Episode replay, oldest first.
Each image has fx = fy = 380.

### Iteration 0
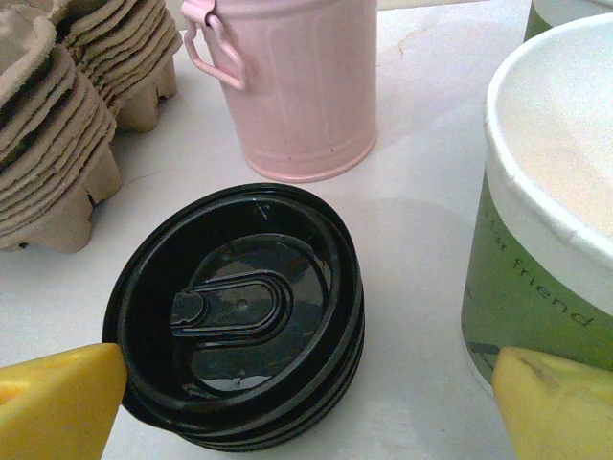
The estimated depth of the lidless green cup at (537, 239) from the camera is 2.6 in.
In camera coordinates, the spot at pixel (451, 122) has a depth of 9.5 in.
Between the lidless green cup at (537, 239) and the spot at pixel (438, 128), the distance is 7.4 in.

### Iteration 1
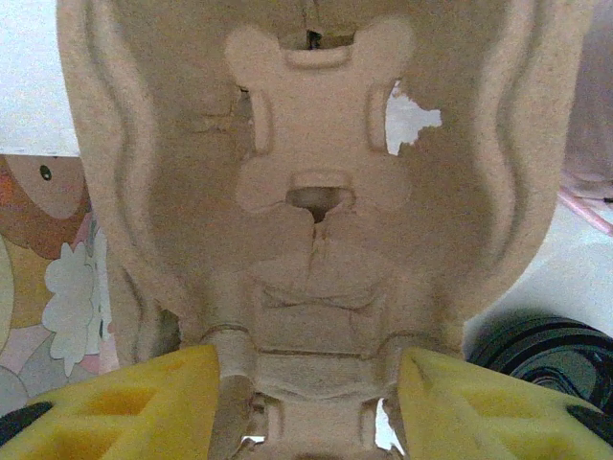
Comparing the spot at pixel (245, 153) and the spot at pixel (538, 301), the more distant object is the spot at pixel (538, 301).
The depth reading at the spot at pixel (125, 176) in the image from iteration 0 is 10.1 in.
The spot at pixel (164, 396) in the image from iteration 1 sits 2.6 in from the camera.
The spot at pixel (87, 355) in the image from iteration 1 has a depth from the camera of 4.9 in.
